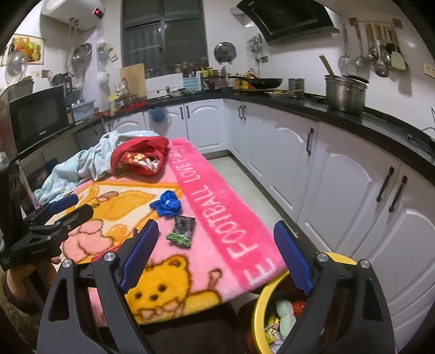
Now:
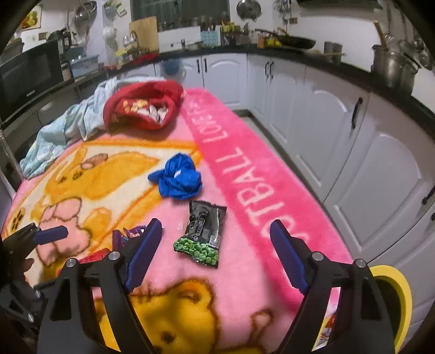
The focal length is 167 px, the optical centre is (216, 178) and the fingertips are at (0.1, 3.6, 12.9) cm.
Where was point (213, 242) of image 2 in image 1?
[187, 234]
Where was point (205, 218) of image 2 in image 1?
[183, 223]
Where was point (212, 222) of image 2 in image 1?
[186, 224]
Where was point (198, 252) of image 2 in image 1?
[179, 239]
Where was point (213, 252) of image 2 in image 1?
[187, 239]
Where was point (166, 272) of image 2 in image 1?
[161, 253]
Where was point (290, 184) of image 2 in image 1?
[235, 204]
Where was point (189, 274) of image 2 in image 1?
[174, 252]
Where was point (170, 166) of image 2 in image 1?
[163, 198]
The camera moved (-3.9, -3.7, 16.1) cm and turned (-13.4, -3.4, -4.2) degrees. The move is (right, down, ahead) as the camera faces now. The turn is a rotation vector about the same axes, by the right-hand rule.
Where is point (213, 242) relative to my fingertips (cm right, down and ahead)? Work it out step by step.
Match in image 1: (187, 234)
Lens distortion: small
Corrected for the turn = (187, 234) rotated by (13.4, 3.4, 4.2) degrees = (196, 191)
Parallax in y = 191 − 242 = -51 px
Pixels from centre = 191 − 178 = 13 px
Depth = (focal length × move down − pixels from centre × move ahead) ÷ parallax = (167 × (-3.7) − 13 × 16.1) ÷ (-51) = (-617.9 − 209.3) ÷ (-51) = -827.2 ÷ (-51) = 16.2 cm
Right of the camera ≈ -0.3 cm
Down from the camera ≈ 6.5 cm
From the fingertips = (right, down, depth) − fingertips = (-0.3, 6.5, 16.2) − (0.1, 3.6, 12.9) = (-0.4, 2.9, 3.3) cm
Between the fingers? no
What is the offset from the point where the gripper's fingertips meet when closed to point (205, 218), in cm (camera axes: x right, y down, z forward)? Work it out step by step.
Match in image 1: (183, 223)
Lens distortion: small
Corrected for the turn = (183, 223) rotated by (13.4, 3.4, 4.2) degrees = (192, 181)
Parallax in y = 181 − 218 = -37 px
Pixels from centre = 181 − 178 = 3 px
Depth = (focal length × move down − pixels from centre × move ahead) ÷ parallax = (167 × (-3.7) − 3 × 16.1) ÷ (-37) = (-617.9 − 48.3) ÷ (-37) = -666.2 ÷ (-37) = 18.0 cm
Right of the camera = (x − centre x) × depth ÷ focal length = (205 − 216) × 18.0 ÷ 167 = -1.2 cm
Down from the camera = (y − centre y) × depth ÷ focal length = (218 − 178) × 18.0 ÷ 167 = 4.3 cm
From the fingertips = (right, down, depth) − fingertips = (-1.2, 4.3, 18.0) − (0.1, 3.6, 12.9) = (-1.3, 0.7, 5.1) cm
Between the fingers? no
